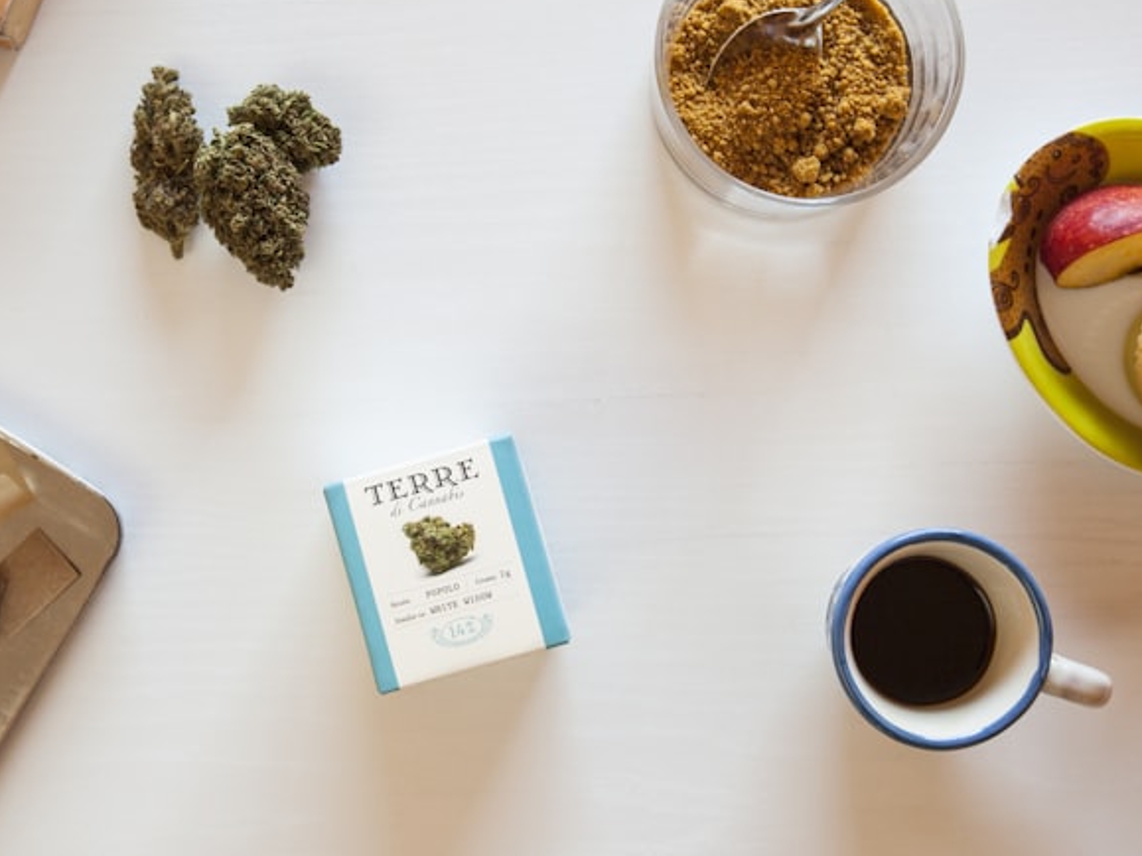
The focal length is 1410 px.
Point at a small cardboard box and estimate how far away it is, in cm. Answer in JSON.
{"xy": [446, 563], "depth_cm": 45.9}
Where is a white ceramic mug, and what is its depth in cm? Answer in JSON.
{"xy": [1004, 663], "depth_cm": 45.3}
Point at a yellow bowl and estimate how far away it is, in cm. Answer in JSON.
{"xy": [1105, 320], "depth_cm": 47.4}
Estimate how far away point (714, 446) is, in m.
0.495
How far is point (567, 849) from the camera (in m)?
0.496
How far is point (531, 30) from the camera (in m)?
0.497
